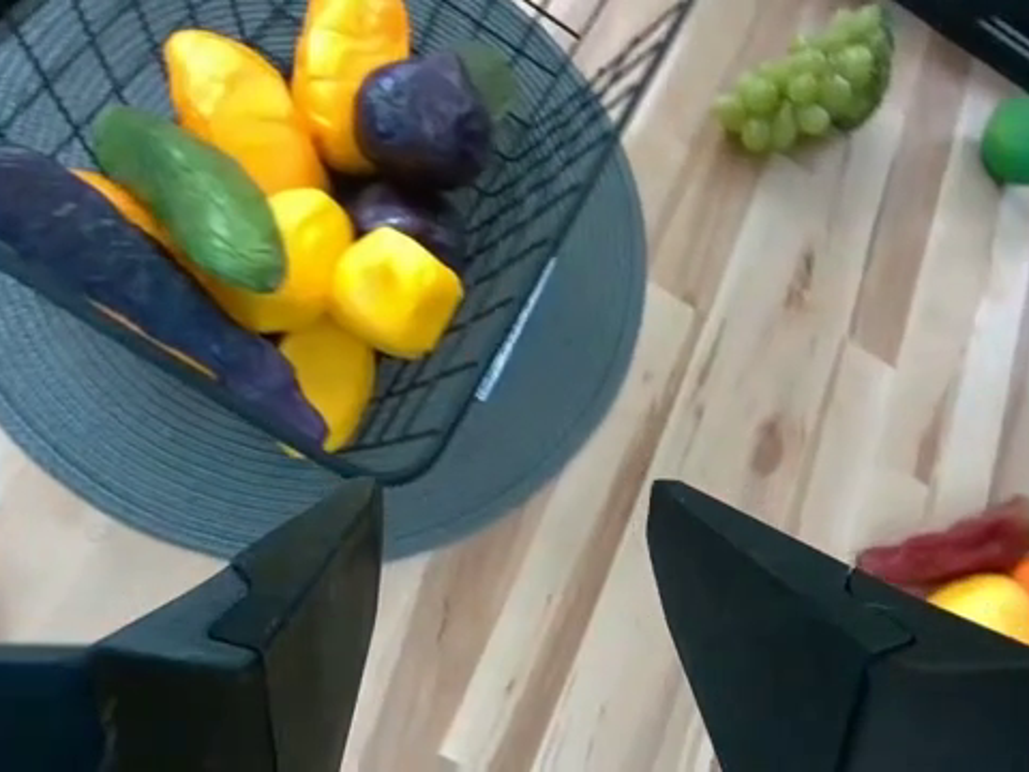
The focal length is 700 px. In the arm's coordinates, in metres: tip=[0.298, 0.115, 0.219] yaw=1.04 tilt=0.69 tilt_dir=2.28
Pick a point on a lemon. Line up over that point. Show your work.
Lemon: at (987, 599)
Spot straight below the gripper: (362, 575)
Error right in the image ≈ 0.331 m
Error up in the image ≈ -0.012 m
Image right, in the arm's axes = (cos(yaw), sin(yaw)) = (cos(1.04), sin(1.04)) = (0.506, 0.862)
Image up, in the arm's axes = (-sin(yaw), cos(yaw)) = (-0.862, 0.506)
Move = error right × image right + error up × image up = 0.331 × (0.506, 0.862) + (-0.012) × (-0.862, 0.506) = (0.178, 0.279) m
Goal = tip + move = (0.298, 0.115) + (0.178, 0.279) = (0.476, 0.394) m
Length of the move = √(0.178² + 0.279²) = 0.331 m
Lined up already (within 0.02 m)? 0.331 ≥ 0.02, so no
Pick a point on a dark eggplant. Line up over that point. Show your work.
Dark eggplant: at (5, 191)
Spot straight below the gripper: (362, 575)
Error right in the image ≈ -0.141 m
Error up in the image ≈ 0.125 m
Image right, in the arm's axes = (cos(yaw), sin(yaw)) = (cos(1.04), sin(1.04)) = (0.506, 0.862)
Image up, in the arm's axes = (-sin(yaw), cos(yaw)) = (-0.862, 0.506)
Move = error right × image right + error up × image up = -0.141 × (0.506, 0.862) + 0.125 × (-0.862, 0.506) = (-0.179, -0.058) m
Goal = tip + move = (0.298, 0.115) + (-0.179, -0.058) = (0.119, 0.057) m
Length of the move = √((-0.179)² + (-0.058)²) = 0.188 m
Lined up already (within 0.02 m)? 0.188 ≥ 0.02, so no
